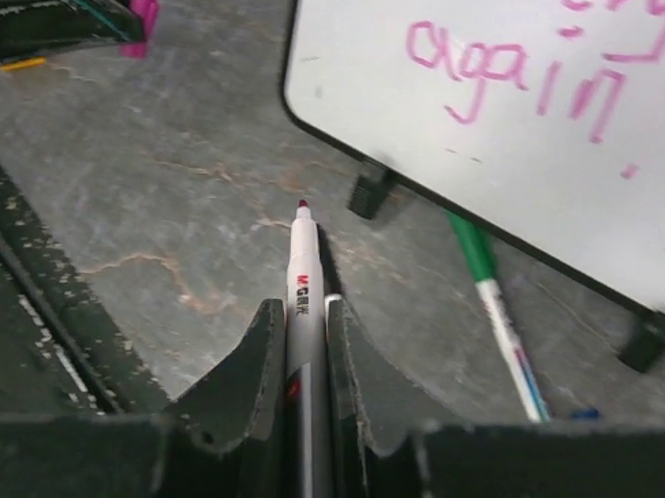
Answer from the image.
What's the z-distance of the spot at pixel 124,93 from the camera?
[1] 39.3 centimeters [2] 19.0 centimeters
1
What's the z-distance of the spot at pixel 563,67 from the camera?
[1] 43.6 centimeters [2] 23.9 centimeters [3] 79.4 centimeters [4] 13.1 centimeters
2
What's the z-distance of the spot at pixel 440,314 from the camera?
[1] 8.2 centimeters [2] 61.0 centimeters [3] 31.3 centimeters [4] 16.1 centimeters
3
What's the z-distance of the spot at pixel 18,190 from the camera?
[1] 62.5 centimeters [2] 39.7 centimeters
2
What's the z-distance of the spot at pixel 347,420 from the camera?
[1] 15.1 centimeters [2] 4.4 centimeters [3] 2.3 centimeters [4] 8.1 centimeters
4
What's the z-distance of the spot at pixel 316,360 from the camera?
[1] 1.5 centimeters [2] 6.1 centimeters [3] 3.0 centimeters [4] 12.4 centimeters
4
